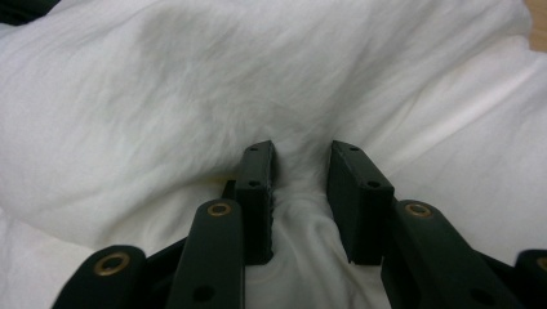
For this image, is the camera closer to the point at (76,61) or not, when compared with the point at (422,220)?
(A) No (B) Yes
A
How far are the point at (355,48) and the point at (111,193) from each other?
(A) 0.553 m (B) 0.099 m (C) 0.312 m (D) 0.176 m
B
So how far away from us is the point at (50,125) in this picture?
(A) 0.054 m (B) 0.097 m (C) 0.030 m (D) 0.017 m
B
Say the depth of the point at (355,48).
(A) 0.102 m (B) 0.037 m (C) 0.062 m
A
how far the point at (506,205) from the point at (50,125)
(A) 0.108 m (B) 0.073 m (C) 0.049 m (D) 0.161 m
D
Can you tell how far the point at (506,205) is from the camera?
(A) 0.193 m (B) 0.097 m
B
